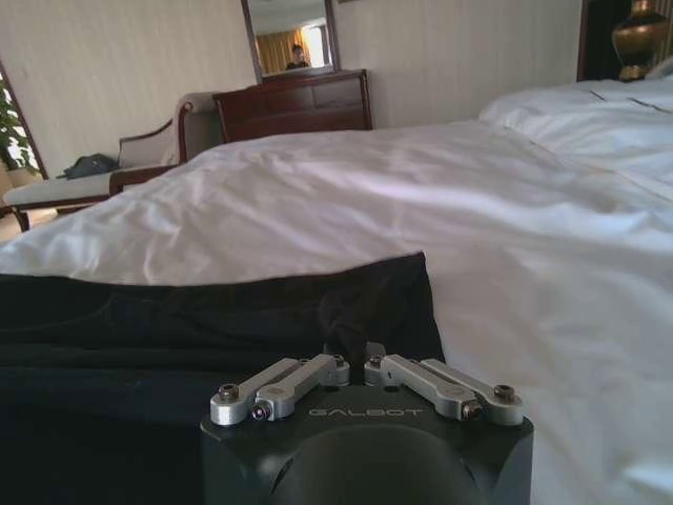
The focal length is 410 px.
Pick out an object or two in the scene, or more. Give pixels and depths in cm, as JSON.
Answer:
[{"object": "black fabric", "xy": [158, 316], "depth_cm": 36.7}]

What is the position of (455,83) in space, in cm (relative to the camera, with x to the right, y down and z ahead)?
(97.7, -135.7, 323.6)

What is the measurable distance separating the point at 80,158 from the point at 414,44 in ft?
10.115

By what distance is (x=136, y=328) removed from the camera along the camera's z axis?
356 mm

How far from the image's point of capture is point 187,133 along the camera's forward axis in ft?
9.745

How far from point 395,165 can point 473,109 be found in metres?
2.874

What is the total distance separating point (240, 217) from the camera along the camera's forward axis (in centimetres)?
67.5

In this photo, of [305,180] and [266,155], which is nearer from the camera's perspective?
[305,180]

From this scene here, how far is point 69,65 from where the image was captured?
141.00 inches

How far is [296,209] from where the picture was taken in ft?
2.145

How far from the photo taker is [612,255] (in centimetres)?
37.3

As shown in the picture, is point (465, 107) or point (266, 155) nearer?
point (266, 155)

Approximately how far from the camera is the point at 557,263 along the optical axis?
0.365 m

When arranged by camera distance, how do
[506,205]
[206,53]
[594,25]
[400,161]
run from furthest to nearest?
[206,53], [594,25], [400,161], [506,205]

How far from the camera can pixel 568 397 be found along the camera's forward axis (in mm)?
241

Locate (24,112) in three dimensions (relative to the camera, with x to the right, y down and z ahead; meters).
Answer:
(-2.870, -1.340, 3.809)

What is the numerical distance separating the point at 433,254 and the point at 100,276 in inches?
16.46

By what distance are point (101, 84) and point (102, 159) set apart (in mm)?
651
